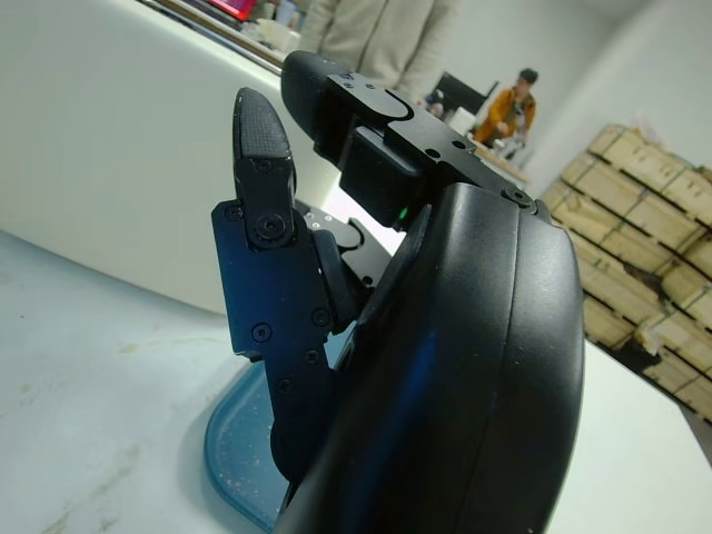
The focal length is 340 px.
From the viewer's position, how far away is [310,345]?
7.5 centimetres

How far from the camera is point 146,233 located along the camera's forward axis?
0.675ft

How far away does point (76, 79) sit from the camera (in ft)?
0.522

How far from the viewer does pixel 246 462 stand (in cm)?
16.9

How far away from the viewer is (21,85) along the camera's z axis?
0.159 m

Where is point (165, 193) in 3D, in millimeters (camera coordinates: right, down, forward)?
(-105, -40, 193)

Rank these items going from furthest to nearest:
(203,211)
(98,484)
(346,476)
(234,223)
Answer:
1. (203,211)
2. (98,484)
3. (234,223)
4. (346,476)

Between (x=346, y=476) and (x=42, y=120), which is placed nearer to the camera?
(x=346, y=476)

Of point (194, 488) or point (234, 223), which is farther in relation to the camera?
point (194, 488)

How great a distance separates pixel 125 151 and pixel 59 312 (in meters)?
0.095

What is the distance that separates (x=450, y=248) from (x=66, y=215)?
0.759 ft

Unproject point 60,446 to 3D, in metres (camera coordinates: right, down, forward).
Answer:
(-0.124, 0.080, 0.143)

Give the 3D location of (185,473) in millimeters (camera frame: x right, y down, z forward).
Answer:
(-76, 99, 156)

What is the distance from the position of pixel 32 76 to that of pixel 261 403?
0.203 meters

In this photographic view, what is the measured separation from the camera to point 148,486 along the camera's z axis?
14.7cm

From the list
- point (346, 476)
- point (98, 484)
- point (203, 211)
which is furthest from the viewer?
point (203, 211)

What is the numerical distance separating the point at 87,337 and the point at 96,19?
15.5 cm

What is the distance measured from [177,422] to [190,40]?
0.605 ft

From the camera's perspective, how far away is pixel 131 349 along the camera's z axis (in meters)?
0.186

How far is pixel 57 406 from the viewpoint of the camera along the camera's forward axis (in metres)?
0.152

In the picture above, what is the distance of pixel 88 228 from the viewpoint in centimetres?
20.2
